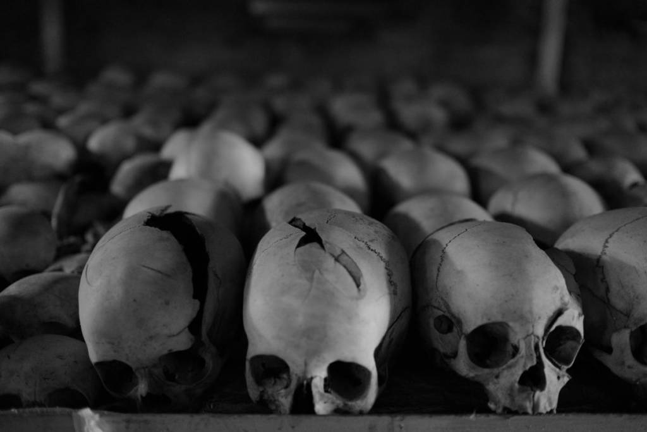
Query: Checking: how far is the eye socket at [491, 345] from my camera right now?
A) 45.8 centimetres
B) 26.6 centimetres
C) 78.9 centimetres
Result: C
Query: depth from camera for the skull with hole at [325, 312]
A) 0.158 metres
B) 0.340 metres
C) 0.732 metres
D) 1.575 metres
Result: C
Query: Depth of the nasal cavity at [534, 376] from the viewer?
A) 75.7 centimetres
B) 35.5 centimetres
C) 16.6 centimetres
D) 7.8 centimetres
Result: A
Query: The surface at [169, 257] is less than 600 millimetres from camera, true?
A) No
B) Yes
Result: A
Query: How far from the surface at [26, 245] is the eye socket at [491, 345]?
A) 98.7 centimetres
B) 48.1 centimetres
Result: B
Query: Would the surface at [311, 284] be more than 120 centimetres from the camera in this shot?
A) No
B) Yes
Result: A
